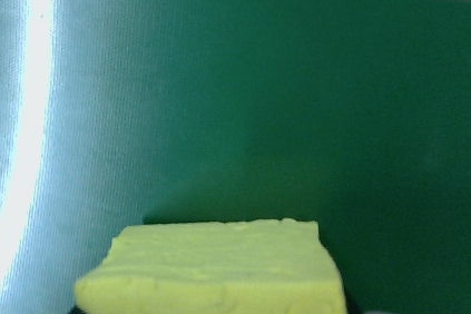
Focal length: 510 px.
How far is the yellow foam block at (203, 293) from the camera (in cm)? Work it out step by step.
Real span ≈ 6.1 cm
Edges: (76, 293), (343, 293)
Apparent span = 343 - 76 = 267 px
Depth = focal length * real span / apparent span = 510 * 6.1 / 267 = 11.7 cm
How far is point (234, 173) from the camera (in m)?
0.161
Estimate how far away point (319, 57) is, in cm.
15.0
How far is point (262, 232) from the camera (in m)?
0.151
